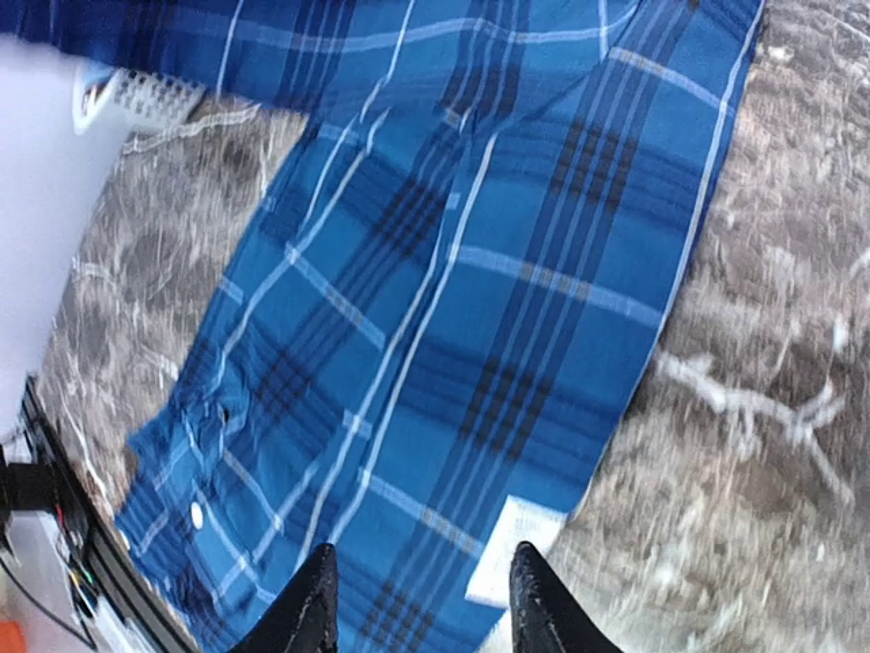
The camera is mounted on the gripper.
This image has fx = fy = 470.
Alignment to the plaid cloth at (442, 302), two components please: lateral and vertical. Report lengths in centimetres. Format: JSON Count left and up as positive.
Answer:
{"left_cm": -0.8, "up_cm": 0.0}
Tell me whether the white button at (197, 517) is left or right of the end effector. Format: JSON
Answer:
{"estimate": "left"}
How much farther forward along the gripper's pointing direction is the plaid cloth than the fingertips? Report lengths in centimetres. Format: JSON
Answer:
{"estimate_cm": 14.8}
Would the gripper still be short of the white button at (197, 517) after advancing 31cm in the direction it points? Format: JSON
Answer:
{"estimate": false}
